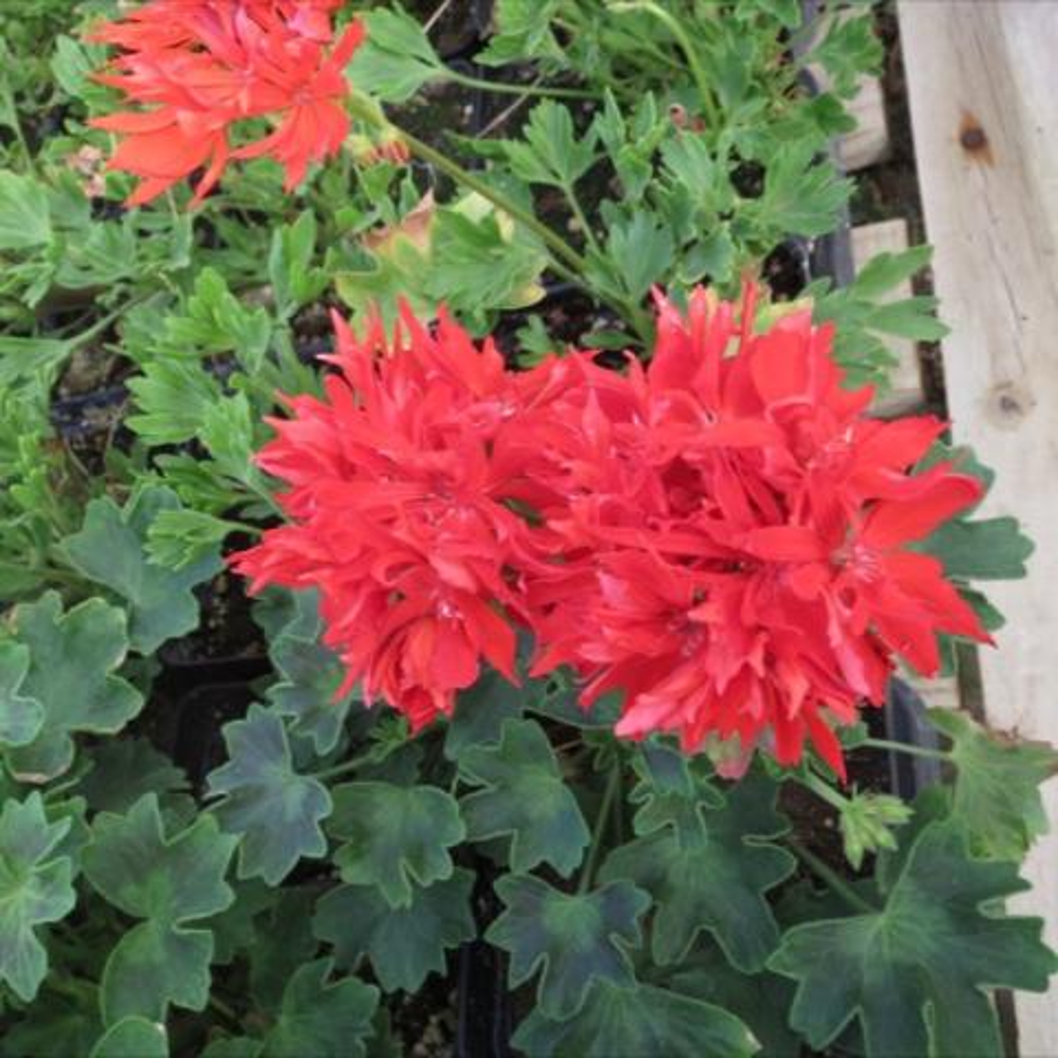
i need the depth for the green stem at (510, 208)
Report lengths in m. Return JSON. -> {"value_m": 0.602}
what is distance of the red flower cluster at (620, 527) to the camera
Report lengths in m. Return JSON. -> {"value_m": 0.434}
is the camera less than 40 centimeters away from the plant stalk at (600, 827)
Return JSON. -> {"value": false}
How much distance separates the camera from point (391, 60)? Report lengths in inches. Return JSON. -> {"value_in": 26.2}
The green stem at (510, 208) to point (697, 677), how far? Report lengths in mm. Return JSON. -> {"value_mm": 214}
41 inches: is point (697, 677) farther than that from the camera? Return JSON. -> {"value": false}
